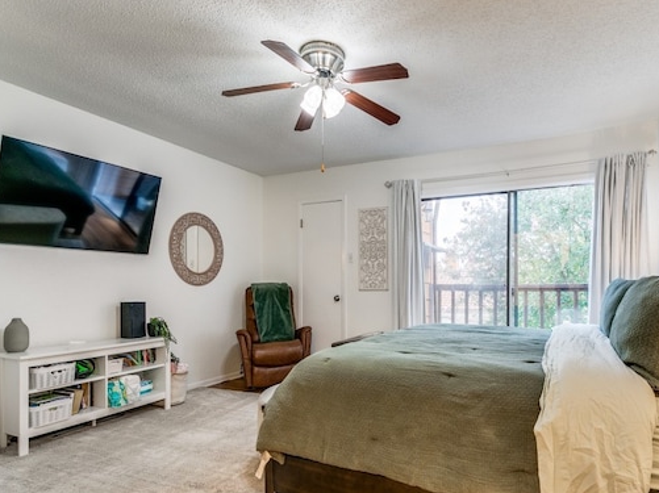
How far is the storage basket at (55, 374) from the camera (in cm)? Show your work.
Endpoints: (29, 379), (75, 372)
True span ≈ 33.2 cm
Span in the image = √((75 - 29)² + (379 - 372)²) = 47 px
Focal length ≈ 380 px
Distance = focal length × true span / span in the image = 380 × 33.2 / 47 = 268.4 cm
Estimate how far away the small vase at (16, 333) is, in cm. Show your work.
Endpoints: (16, 317), (16, 353)
True span ≈ 25.1 cm
Span in the image = 353 - 317 = 36 px
Distance = focal length × true span / span in the image = 380 × 25.1 / 36 = 264.9 cm
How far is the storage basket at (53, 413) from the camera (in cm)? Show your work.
Endpoints: (28, 413), (72, 404)
True span ≈ 32.2 cm
Span in the image = √((72 - 28)² + (413 - 404)²) = 45 px
Distance = focal length × true span / span in the image = 380 × 32.2 / 45 = 271.9 cm
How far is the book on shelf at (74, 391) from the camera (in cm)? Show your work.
Endpoints: (55, 392), (90, 383)
True span ≈ 28.2 cm
Span in the image = √((90 - 55)² + (392 - 383)²) = 36 px
Distance = focal length × true span / span in the image = 380 × 28.2 / 36 = 297.7 cm
